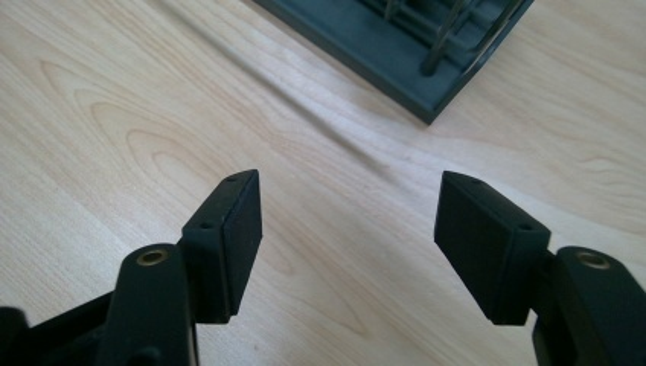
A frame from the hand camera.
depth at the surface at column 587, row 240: 7 in
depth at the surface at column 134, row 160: 7 in
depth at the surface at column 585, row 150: 8 in
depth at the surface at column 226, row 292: 3 in
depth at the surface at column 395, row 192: 7 in
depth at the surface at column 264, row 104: 8 in
